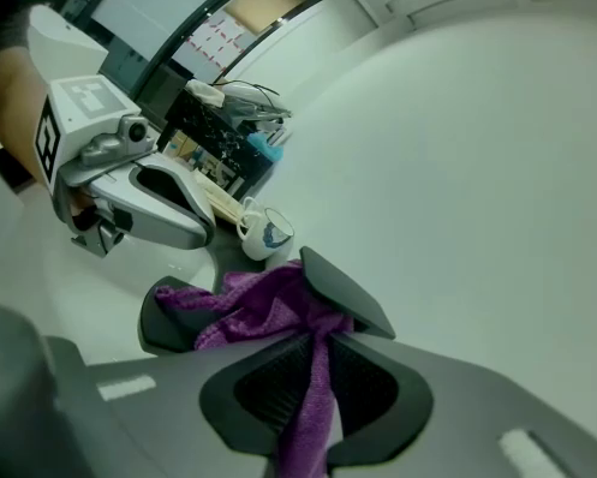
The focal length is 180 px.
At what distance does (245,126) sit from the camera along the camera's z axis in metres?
0.958

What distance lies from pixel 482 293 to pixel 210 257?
1.230ft

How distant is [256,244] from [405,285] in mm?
271

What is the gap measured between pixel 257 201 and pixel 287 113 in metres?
0.738

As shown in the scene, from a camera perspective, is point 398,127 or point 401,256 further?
point 398,127

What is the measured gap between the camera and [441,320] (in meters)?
0.122

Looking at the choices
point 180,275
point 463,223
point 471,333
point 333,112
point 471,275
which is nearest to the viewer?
point 471,333

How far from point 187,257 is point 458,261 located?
0.383 metres

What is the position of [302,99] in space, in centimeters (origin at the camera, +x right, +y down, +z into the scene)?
(0.0, -144.5, 160.5)

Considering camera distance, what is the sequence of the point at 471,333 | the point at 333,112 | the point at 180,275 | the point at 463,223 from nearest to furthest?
the point at 471,333 → the point at 463,223 → the point at 180,275 → the point at 333,112

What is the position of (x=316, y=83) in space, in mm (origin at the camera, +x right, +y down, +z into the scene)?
(141, -1622, 1540)

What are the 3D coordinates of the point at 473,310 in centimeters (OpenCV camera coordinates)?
(14.4, 6.1, 10.4)

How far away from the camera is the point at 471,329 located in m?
0.099

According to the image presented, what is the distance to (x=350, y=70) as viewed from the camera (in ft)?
4.455

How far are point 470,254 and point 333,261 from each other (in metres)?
0.175

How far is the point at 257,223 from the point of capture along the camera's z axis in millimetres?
348

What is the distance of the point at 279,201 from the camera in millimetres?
560

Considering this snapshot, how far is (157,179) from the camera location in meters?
0.148

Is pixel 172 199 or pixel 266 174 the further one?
pixel 266 174

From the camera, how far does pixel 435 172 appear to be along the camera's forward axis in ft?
0.650

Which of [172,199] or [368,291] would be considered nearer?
[172,199]

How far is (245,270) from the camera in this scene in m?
0.349

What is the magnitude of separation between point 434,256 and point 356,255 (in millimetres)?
101
